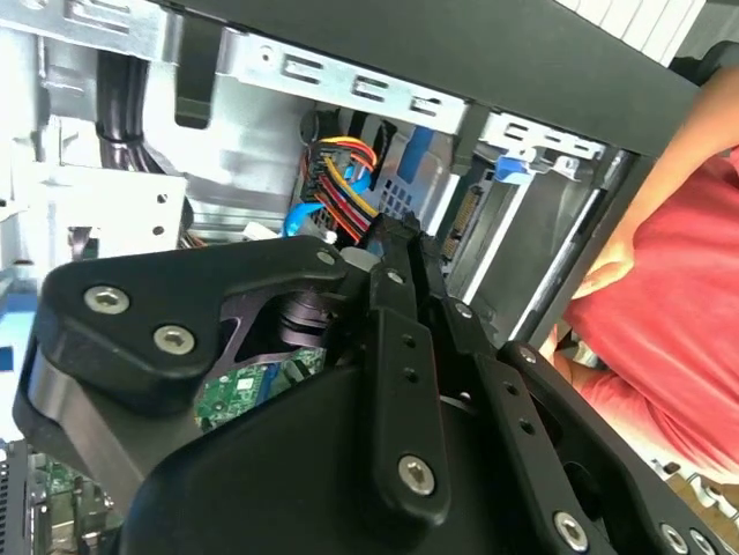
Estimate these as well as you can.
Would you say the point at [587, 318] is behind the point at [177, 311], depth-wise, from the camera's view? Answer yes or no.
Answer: yes
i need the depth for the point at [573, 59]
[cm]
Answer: About 16.5 cm from the camera.
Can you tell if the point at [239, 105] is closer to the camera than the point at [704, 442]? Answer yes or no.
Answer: yes
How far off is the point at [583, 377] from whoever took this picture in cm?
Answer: The camera is 78.8 cm from the point at [583, 377].
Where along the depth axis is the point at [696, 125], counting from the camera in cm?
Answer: I'd estimate 54.5 cm.
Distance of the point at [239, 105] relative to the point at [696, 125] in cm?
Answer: Somewhere around 54.8 cm.
